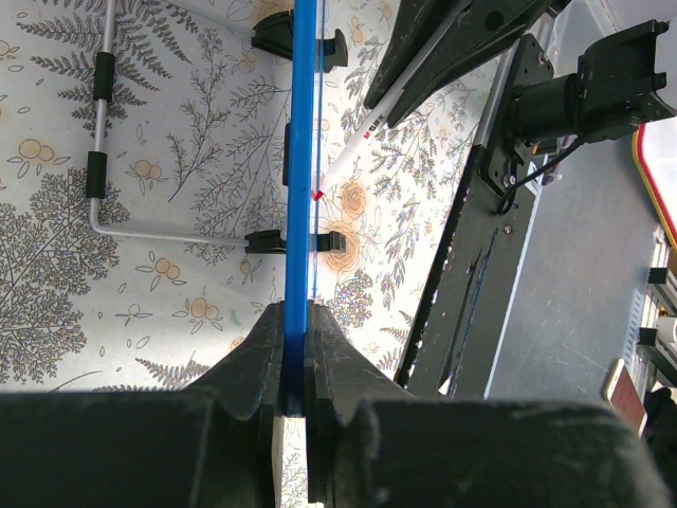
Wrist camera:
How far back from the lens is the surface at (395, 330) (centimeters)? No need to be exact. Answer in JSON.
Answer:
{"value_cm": 41}
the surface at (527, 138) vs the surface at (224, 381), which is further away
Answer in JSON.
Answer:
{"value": "surface at (527, 138)"}
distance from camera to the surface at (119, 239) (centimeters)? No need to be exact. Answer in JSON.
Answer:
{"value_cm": 26}
